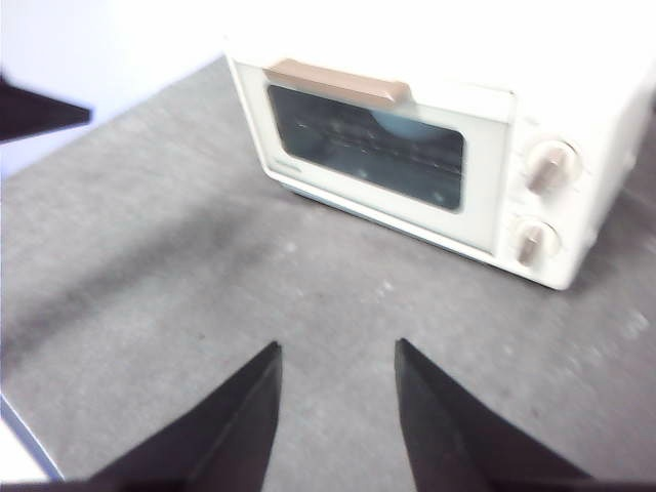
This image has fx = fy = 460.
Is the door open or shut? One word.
Shut
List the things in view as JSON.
["white toaster oven", "grey countertop", "black gripper fingers", "dark pointed object at the left edge"]
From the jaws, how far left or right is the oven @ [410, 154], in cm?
6.6 cm to the right
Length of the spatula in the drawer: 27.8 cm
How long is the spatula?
The spatula is 27.8 cm long.
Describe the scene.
A white toaster oven with a brown handle and two knobs on its right side sits on a speckled grey surface. Two black gripper fingers reach in from the bottom of the view, and a dark, blurry pointed object shows at the left edge. The background is very bright and washed out.
